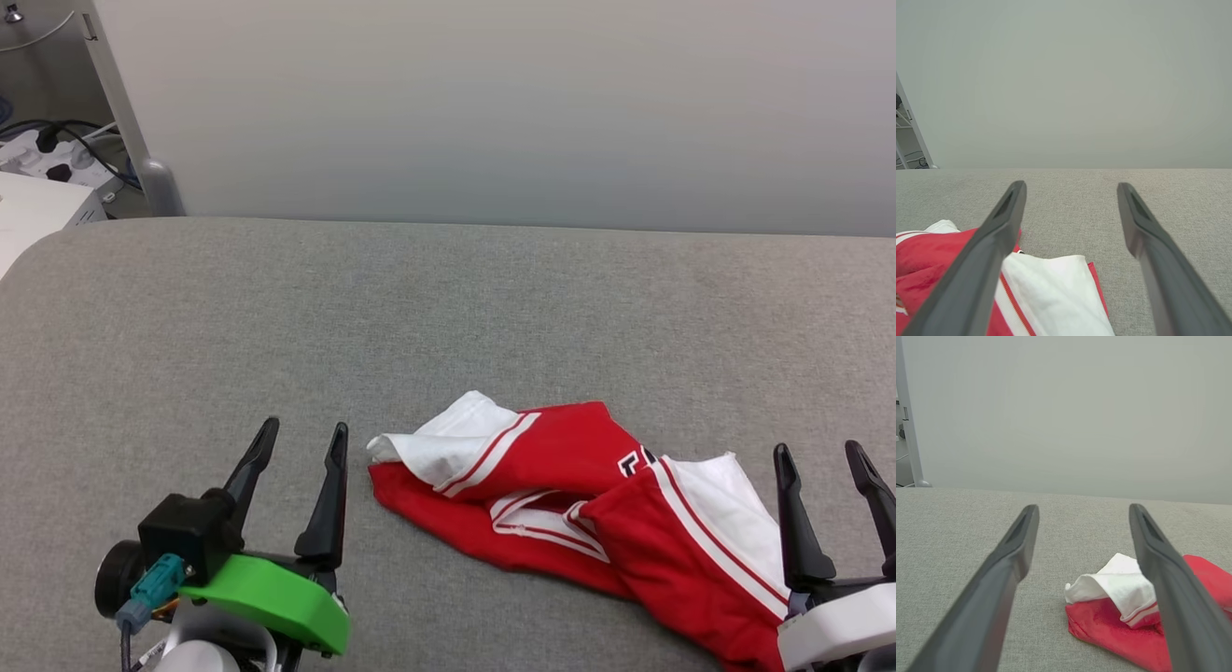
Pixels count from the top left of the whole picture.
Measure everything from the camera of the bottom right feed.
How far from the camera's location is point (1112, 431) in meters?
0.648

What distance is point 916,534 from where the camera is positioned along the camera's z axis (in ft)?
1.053

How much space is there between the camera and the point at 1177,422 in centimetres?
64.2

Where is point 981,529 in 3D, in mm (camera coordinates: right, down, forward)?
(-121, 37, 343)

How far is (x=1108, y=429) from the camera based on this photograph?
0.644 metres

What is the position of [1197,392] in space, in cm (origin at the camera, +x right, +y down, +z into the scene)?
(37.3, -31.1, 60.1)

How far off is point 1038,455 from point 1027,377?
0.683ft

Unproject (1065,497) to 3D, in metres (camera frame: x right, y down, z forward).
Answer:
(0.003, -0.015, 0.480)

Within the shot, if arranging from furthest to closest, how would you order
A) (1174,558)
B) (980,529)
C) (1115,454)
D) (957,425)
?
(1115,454) > (957,425) > (980,529) > (1174,558)

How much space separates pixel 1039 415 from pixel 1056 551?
432 millimetres

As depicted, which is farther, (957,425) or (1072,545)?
(957,425)

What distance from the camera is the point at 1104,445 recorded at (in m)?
0.670

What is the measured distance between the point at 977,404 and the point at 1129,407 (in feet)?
1.351

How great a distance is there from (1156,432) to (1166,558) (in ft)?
2.198

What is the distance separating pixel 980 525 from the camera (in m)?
0.350

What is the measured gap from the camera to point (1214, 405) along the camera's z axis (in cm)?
62.1

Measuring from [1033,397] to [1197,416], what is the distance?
0.472m

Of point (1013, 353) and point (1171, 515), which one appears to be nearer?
point (1171, 515)

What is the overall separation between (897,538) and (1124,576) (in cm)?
29.9

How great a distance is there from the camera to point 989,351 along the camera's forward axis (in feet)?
1.739

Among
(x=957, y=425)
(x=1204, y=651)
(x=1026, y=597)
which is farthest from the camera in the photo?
(x=957, y=425)

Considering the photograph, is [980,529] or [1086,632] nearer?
[1086,632]

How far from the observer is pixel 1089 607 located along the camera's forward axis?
22.8 cm
